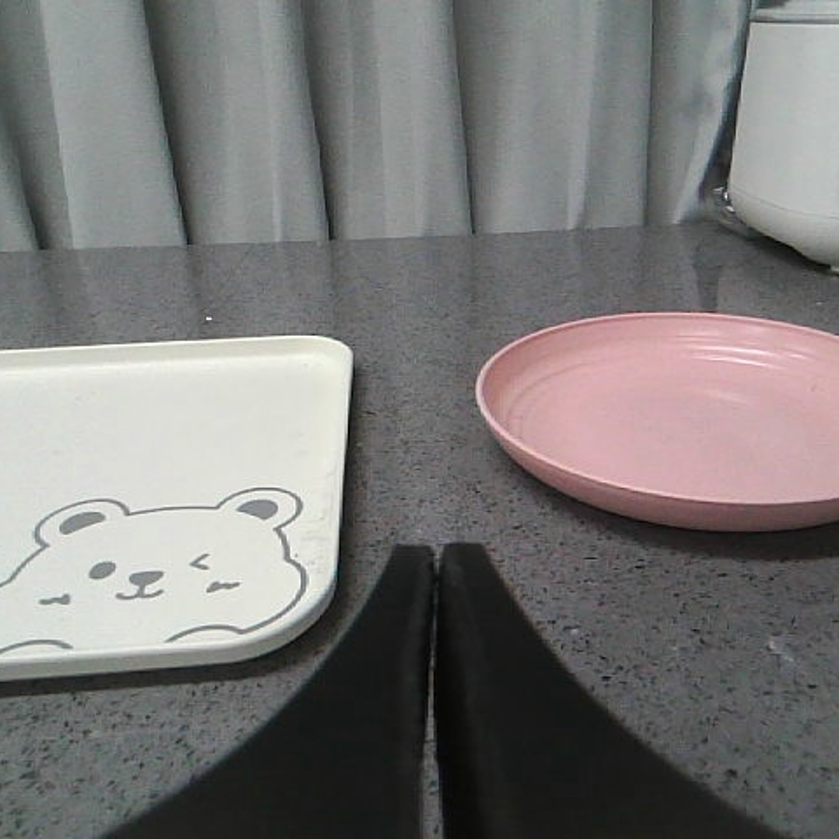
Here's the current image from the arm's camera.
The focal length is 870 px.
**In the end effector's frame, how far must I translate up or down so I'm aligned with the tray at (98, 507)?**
10.3cm down.

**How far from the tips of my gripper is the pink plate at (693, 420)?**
31.2cm.

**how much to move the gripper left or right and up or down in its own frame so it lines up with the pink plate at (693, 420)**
12.3cm right; 8.9cm down.

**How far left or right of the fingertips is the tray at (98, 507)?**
13.8cm left.

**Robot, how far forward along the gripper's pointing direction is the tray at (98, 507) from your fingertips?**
21.8cm.

